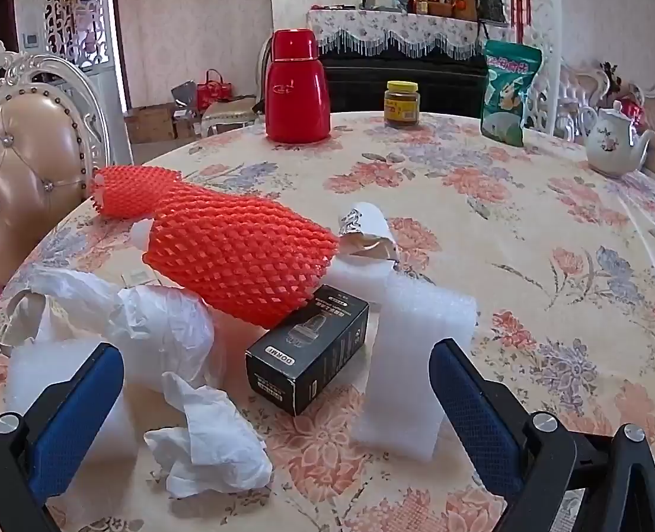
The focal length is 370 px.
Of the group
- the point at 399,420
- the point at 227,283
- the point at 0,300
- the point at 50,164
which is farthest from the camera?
the point at 50,164

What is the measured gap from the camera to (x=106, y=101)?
2539mm

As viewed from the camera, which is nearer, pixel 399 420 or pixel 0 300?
pixel 399 420

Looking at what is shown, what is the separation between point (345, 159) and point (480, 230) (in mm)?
298

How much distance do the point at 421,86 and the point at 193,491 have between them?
2548 mm

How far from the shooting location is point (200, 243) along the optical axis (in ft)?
0.686

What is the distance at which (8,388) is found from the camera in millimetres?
131

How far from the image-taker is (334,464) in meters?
0.190

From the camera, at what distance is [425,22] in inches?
81.85

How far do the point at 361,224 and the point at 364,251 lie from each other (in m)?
0.024

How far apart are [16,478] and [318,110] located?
2.415 ft

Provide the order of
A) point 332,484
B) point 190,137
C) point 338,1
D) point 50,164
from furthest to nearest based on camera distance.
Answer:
1. point 190,137
2. point 338,1
3. point 50,164
4. point 332,484

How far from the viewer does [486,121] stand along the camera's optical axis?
0.780 metres

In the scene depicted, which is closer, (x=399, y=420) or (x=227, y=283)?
(x=399, y=420)

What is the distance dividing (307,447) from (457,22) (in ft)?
9.173

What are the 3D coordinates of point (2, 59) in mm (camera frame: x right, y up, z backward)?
(-633, 410, -417)

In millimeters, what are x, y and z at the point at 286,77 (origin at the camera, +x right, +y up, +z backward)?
(-73, 366, -644)

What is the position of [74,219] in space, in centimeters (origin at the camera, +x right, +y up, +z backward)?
(-36.7, 6.5, -43.8)

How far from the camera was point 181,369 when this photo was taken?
194 mm

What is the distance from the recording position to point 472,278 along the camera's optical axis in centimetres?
34.2

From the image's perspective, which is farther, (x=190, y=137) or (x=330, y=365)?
(x=190, y=137)

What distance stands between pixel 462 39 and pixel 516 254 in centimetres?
251.7

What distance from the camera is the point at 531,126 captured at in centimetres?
226.5
